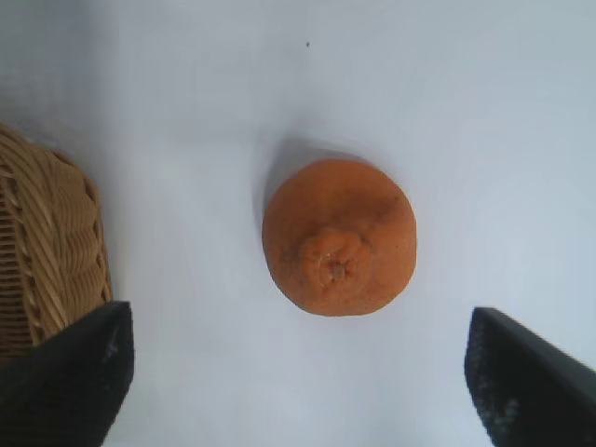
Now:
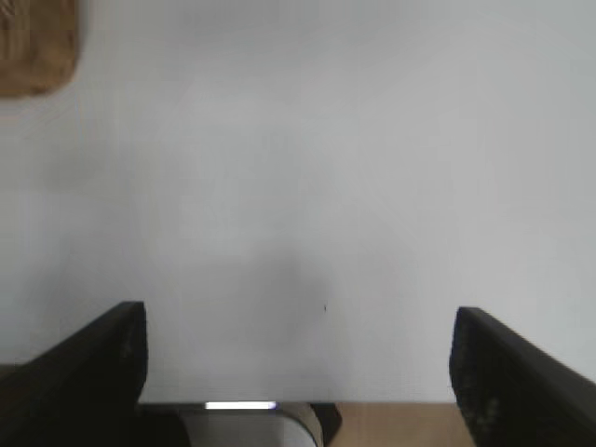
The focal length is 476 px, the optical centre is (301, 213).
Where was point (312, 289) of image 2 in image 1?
out of view
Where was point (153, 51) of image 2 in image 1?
[201, 346]
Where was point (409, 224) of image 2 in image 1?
out of view
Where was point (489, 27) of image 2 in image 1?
[571, 339]
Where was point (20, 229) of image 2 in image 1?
out of view
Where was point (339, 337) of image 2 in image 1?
out of view
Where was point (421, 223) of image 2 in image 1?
out of view
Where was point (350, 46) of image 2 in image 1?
[414, 352]
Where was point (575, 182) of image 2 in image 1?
out of view
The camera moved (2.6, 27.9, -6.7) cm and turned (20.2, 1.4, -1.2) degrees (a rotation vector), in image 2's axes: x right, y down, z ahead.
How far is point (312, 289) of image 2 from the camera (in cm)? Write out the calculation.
Match in image 1: out of view, so can't triangulate
Estimated depth: about 28.9 cm
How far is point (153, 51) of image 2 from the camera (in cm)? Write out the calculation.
Match in image 1: (201, 346)
Lens distortion: small
Without the rotation = (201, 346) rotated by (-20.2, -1.4, 1.2) degrees = (163, 555)
Shift in y = 555 - 51 = 504 px
Pixels from centre = 555 - 213 = 342 px
Depth = (focal length * move down - pixels from centre * move ahead) / shift = (476 * 27.9 - 342 * (-6.7)) / 504 = (13280.4 - (-2291.4)) / 504 = 15571.8 / 504 = 30.9 cm
